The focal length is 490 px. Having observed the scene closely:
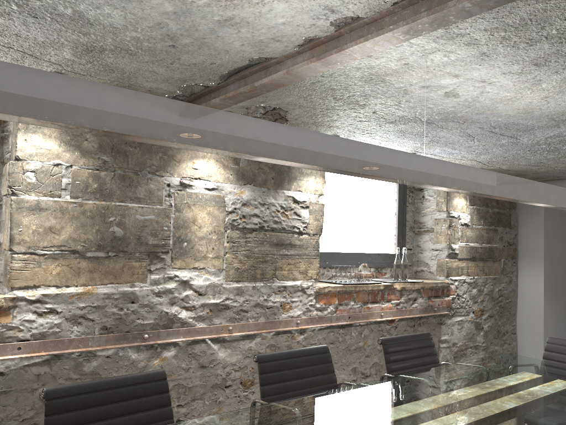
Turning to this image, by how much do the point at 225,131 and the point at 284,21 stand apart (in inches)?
23.0

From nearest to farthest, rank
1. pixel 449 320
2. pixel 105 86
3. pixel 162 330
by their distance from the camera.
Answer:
1. pixel 105 86
2. pixel 162 330
3. pixel 449 320

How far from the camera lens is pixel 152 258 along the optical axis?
9.34ft

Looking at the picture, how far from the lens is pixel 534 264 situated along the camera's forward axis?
5.34 m

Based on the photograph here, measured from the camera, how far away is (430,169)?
6.45 ft

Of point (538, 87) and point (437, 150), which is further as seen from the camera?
point (437, 150)

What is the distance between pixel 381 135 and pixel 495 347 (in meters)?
2.99

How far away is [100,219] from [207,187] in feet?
2.26

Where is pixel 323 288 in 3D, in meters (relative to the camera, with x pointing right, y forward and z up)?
(0.30, 3.63, -0.56)

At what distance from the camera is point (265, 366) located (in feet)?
7.69

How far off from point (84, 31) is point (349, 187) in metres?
2.92

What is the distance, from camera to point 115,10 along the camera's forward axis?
168 centimetres

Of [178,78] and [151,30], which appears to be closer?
[151,30]

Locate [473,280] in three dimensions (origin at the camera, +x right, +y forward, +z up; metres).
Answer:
(1.90, 4.90, -0.68)

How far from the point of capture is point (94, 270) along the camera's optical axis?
8.65 ft

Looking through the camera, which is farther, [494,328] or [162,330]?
[494,328]

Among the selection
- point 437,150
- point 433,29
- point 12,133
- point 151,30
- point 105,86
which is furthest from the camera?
point 437,150

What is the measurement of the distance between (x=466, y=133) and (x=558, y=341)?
4.73 feet

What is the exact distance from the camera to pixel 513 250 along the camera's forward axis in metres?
5.40

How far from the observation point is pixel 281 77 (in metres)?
2.04

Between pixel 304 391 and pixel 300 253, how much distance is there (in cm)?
124

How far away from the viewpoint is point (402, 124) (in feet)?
10.2

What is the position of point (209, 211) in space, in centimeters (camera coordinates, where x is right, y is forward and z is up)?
(-46, 308, 1)
